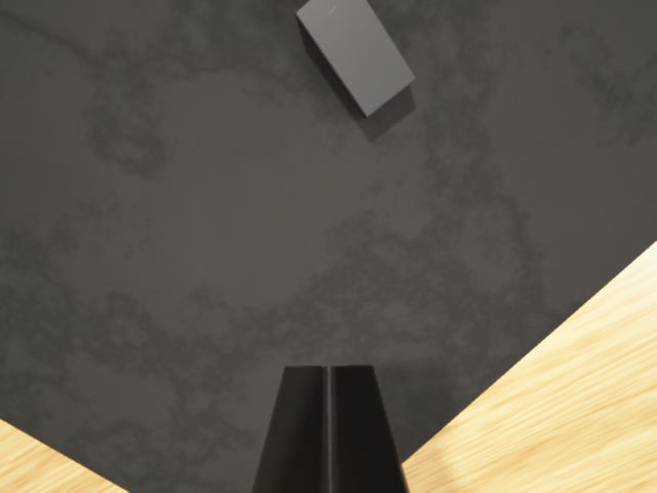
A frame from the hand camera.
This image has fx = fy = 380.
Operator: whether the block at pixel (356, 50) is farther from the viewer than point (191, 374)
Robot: no
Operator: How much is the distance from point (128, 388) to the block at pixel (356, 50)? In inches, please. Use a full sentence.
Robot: Taking depth into account, point (128, 388) and the block at pixel (356, 50) are 8.5 inches apart.
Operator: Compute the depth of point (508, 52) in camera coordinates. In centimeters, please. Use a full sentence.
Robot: In camera coordinates, point (508, 52) has a depth of 16.7 centimeters.
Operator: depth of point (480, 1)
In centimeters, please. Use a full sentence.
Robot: Point (480, 1) is at a depth of 16.1 centimeters.
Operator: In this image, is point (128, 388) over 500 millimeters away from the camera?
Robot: no
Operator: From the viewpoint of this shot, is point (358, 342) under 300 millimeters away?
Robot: yes
